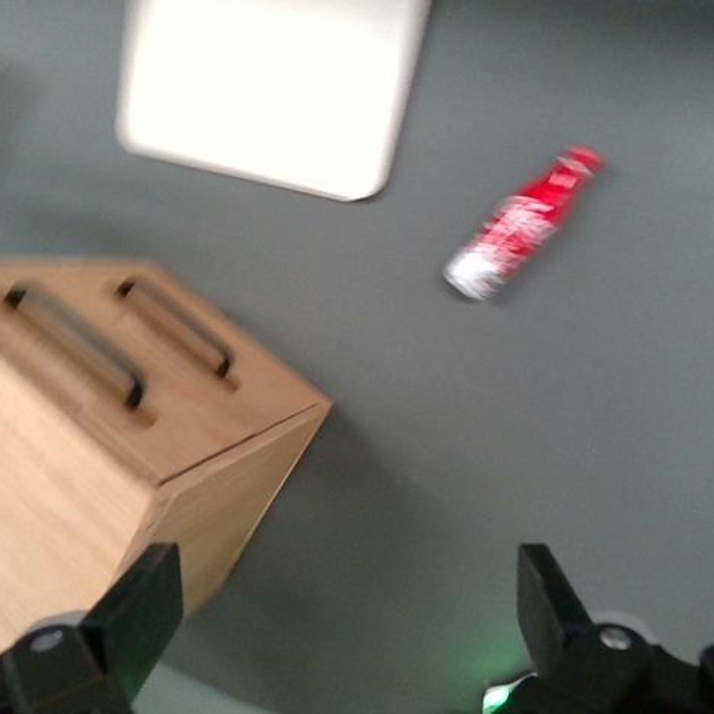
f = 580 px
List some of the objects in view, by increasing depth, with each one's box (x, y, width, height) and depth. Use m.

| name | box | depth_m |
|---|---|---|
| red and white bottle | [443, 146, 159, 154] | 0.598 |
| white tray | [116, 0, 312, 201] | 0.694 |

